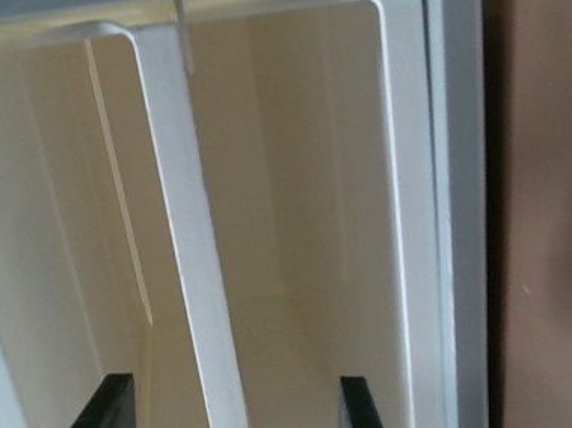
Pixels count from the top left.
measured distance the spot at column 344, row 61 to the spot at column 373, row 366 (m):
0.122
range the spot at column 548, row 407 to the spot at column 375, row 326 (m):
0.068
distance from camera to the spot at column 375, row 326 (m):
0.224
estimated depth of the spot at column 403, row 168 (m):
0.172
